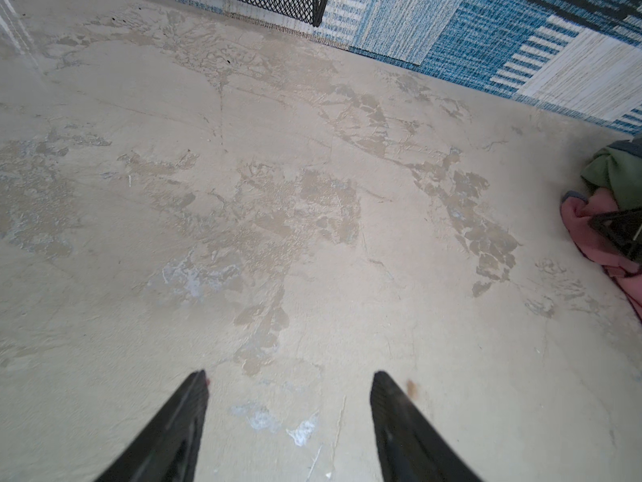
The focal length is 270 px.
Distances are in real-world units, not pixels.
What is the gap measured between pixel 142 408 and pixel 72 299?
9.7 cm

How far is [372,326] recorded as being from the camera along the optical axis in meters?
0.277

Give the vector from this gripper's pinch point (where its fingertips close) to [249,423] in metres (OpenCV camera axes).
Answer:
(-0.045, 0.086, 0.116)

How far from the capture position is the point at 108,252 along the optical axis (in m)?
0.211

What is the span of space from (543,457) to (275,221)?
0.338 m

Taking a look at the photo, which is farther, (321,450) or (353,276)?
(353,276)

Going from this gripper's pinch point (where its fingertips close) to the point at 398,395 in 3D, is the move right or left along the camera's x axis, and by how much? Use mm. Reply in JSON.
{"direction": "right", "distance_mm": 34}

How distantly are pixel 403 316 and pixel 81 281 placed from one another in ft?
0.968

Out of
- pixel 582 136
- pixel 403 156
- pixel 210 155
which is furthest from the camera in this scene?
pixel 582 136

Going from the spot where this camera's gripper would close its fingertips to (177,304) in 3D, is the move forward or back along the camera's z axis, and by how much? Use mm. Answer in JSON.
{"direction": "forward", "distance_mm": 124}

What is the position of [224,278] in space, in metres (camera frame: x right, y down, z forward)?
(-0.090, 0.031, 0.239)

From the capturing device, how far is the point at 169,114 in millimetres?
276

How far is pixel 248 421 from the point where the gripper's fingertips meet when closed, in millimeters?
150

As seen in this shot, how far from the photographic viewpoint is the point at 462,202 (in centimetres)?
38.4

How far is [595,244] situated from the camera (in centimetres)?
41.7

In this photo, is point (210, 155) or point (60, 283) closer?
point (60, 283)

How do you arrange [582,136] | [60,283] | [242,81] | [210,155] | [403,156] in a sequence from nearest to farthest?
[60,283] → [210,155] → [242,81] → [403,156] → [582,136]

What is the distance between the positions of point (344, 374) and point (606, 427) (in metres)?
0.304

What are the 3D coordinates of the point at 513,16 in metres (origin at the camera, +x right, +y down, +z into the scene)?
(0.285, -0.315, 0.432)

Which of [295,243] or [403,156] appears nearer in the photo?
[295,243]

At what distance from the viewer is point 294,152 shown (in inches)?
12.42

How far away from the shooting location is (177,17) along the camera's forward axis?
32.8 centimetres

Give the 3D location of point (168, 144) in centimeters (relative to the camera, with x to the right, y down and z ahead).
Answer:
(-16.0, -9.5, 26.4)

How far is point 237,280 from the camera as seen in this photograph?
24.3 cm

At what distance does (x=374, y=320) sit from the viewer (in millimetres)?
279

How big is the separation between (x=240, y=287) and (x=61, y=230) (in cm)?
15.7

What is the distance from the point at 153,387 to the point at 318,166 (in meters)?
0.257
